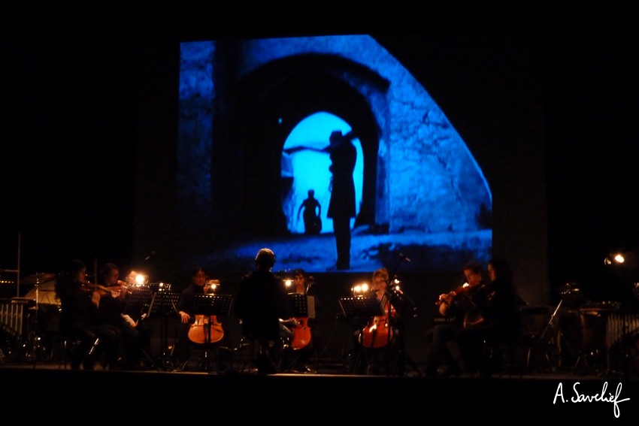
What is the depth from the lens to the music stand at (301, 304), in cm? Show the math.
Opposite edges: (288, 306), (315, 306)
True size parallel to the image plane ~ 31.6 cm
Size in pixels = 315 - 288 = 27 px
Focal length ~ 770 px
Distance = focal length * true size / size in pixels = 770 * 31.6 / 27 = 901.2 cm
